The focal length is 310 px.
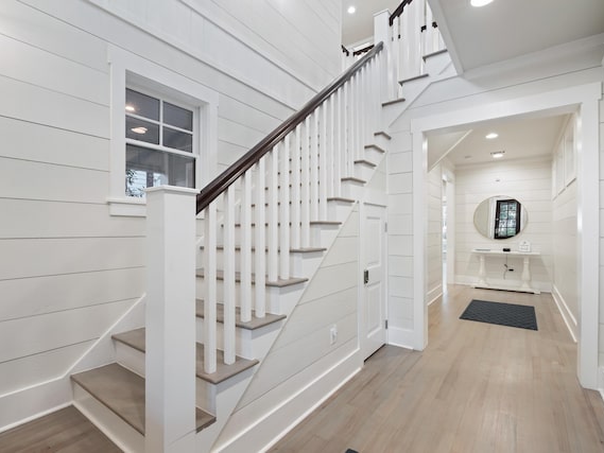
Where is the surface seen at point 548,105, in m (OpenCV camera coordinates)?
(1.99, -0.97, 2.45)

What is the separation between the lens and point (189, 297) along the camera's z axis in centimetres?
128

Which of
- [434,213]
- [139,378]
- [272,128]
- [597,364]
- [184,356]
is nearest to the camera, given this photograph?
[184,356]

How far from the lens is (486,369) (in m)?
2.62

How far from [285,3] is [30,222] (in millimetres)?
3261

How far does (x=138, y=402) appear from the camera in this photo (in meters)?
1.55

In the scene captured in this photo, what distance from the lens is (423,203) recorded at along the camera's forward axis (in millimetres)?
3005

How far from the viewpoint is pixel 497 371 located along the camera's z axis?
8.49 feet

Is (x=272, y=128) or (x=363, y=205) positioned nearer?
(x=363, y=205)

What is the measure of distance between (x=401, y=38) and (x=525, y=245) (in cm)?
491

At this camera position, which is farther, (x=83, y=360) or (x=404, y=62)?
(x=404, y=62)

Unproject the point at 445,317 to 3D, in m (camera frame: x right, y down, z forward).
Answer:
(1.98, 1.26, 4.20)

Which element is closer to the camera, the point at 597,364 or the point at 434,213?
the point at 597,364

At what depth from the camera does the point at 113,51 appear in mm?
1988

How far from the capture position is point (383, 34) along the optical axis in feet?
10.7

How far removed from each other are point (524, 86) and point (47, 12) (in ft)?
11.2

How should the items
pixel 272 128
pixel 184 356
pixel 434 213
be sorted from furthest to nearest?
1. pixel 434 213
2. pixel 272 128
3. pixel 184 356

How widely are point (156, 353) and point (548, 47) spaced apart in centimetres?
337

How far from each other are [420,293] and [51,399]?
2932 millimetres

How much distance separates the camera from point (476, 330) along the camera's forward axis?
12.0 ft

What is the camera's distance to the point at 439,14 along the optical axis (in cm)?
204

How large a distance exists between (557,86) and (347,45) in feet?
17.3

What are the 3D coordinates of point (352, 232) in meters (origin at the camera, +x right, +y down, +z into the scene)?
(0.43, 0.05, 2.54)
